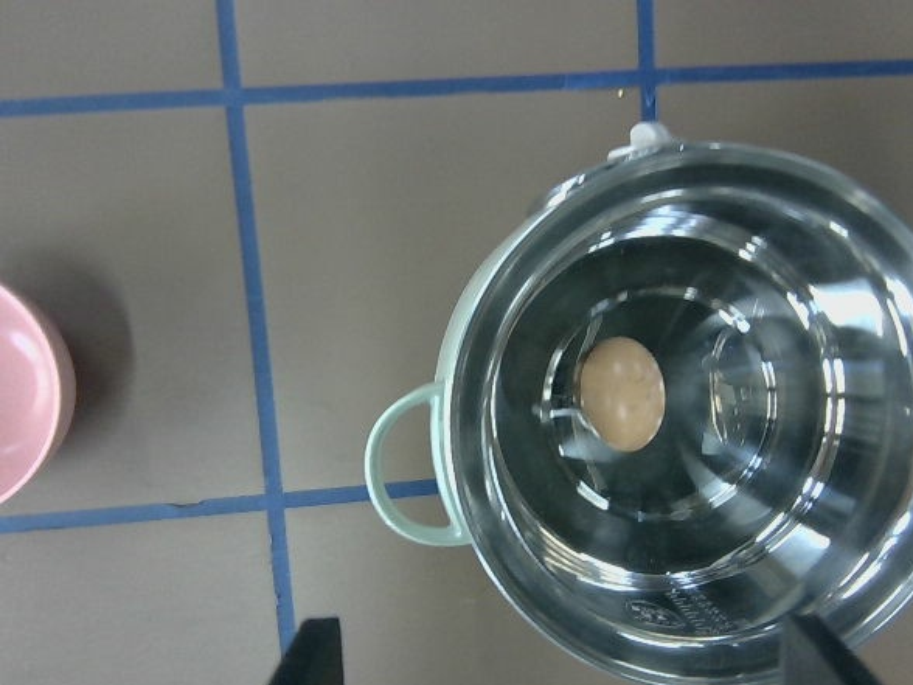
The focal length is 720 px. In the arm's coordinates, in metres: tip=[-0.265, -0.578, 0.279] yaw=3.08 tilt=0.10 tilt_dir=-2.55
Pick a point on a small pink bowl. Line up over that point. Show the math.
Small pink bowl: at (36, 365)
Spot straight below the gripper: (502, 490)
Error right in the picture: about -0.252 m
Error up in the picture: about 0.054 m
Picture right, in the arm's axes = (cos(yaw), sin(yaw)) = (cos(3.08), sin(3.08)) = (-0.998, 0.062)
Picture up, in the arm's axes = (-sin(yaw), cos(yaw)) = (-0.062, -0.998)
Move = error right * picture right + error up * picture up = -0.252 * (-0.998, 0.062) + 0.054 * (-0.062, -0.998) = (0.248, -0.070) m
Target = tip + move = (-0.265, -0.578) + (0.248, -0.070) = (-0.017, -0.648) m
Distance to move = sqrt(0.248^2 + (-0.070)^2) = 0.258 m
Lined up before moving (within 0.02 m)? 0.258 >= 0.02, so no
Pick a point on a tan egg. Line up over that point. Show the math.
Tan egg: at (623, 389)
Spot straight below the gripper: (502, 490)
Error right in the picture: about 0.070 m
Error up in the picture: about 0.039 m
Picture right, in the arm's axes = (cos(yaw), sin(yaw)) = (cos(3.08), sin(3.08)) = (-0.998, 0.062)
Picture up, in the arm's axes = (-sin(yaw), cos(yaw)) = (-0.062, -0.998)
Move = error right * picture right + error up * picture up = 0.070 * (-0.998, 0.062) + 0.039 * (-0.062, -0.998) = (-0.072, -0.035) m
Target = tip + move = (-0.265, -0.578) + (-0.072, -0.035) = (-0.337, -0.613) m
Distance to move = sqrt((-0.072)^2 + (-0.035)^2) = 0.080 m
Lined up before moving (within 0.02 m)? 0.080 >= 0.02, so no
